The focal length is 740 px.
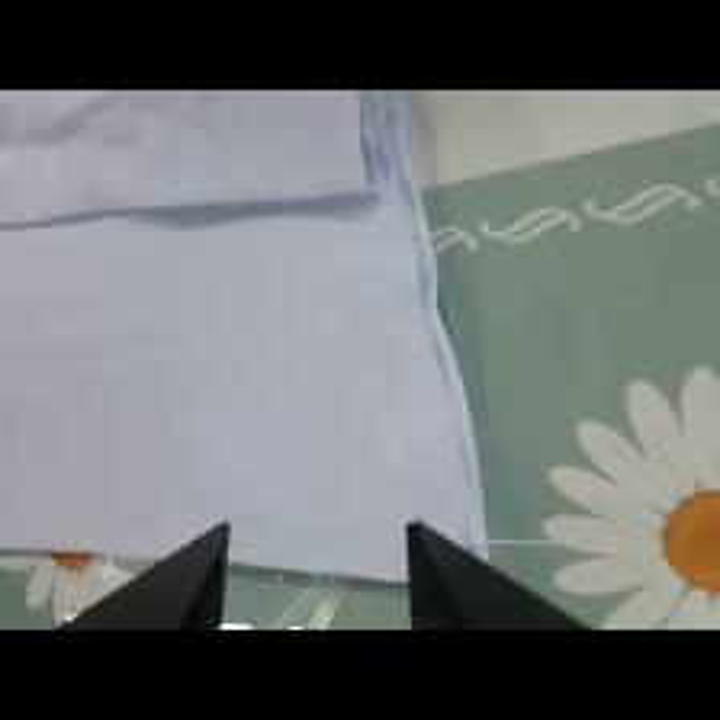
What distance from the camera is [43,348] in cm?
36.8

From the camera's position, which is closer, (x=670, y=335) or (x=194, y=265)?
(x=670, y=335)

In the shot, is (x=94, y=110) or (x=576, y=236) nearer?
(x=576, y=236)

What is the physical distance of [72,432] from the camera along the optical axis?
37.4cm

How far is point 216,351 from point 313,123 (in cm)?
10.4

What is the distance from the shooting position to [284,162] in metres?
0.289

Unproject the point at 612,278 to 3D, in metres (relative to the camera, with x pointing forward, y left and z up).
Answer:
(0.249, -0.101, 0.042)

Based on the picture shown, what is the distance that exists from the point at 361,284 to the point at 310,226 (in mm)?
31

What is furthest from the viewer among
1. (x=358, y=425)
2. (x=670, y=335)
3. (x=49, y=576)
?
(x=49, y=576)

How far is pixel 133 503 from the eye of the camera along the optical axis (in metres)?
0.368

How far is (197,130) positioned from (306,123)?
0.049 meters

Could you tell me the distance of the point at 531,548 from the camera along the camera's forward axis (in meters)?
0.287

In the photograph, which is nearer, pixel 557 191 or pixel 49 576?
pixel 557 191

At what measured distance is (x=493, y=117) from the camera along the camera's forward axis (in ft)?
0.825

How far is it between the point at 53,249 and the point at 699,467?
0.952 feet

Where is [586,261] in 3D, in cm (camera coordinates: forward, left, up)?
(25.1, -9.3, 4.7)

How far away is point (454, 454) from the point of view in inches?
11.39

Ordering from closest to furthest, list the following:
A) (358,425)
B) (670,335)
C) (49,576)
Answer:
(670,335), (358,425), (49,576)

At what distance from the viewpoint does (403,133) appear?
0.873ft

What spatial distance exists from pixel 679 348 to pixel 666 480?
47 millimetres

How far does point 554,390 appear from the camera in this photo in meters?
0.267

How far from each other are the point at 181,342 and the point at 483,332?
0.136 meters

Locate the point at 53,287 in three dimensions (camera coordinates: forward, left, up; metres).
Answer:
(0.356, 0.125, 0.055)
